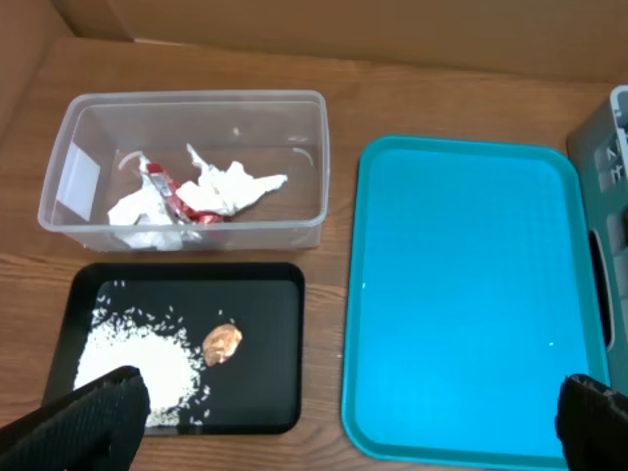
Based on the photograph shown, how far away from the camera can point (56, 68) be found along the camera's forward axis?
2.345 ft

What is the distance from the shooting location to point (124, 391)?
3.55 inches

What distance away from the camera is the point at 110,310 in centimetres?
54.6

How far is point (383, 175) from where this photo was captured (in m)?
0.598

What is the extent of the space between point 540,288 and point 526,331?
0.060 metres

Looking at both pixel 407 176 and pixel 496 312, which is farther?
pixel 407 176

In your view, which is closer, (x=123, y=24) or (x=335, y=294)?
(x=335, y=294)

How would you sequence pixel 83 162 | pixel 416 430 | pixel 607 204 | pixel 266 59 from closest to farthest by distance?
pixel 416 430 < pixel 607 204 < pixel 83 162 < pixel 266 59

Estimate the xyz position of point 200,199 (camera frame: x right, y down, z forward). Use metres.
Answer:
(-0.138, -0.044, 0.550)

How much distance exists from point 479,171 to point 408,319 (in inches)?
9.34

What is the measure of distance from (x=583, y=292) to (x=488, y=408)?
0.627ft

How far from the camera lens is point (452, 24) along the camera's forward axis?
0.606m

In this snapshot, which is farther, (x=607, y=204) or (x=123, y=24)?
(x=123, y=24)

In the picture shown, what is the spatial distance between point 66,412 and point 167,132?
58.4 centimetres

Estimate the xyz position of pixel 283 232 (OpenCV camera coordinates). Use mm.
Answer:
(-33, -3, 498)

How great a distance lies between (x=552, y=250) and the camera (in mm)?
539

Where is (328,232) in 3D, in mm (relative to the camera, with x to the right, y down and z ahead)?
(21, -3, 573)

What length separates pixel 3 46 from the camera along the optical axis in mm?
657

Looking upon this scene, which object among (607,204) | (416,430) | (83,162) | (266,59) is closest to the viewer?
(416,430)

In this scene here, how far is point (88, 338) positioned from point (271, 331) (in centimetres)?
21.5

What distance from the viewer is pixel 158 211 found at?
0.547m

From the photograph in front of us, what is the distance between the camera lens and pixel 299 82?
2.229 ft

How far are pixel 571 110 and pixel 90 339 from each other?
0.736 meters
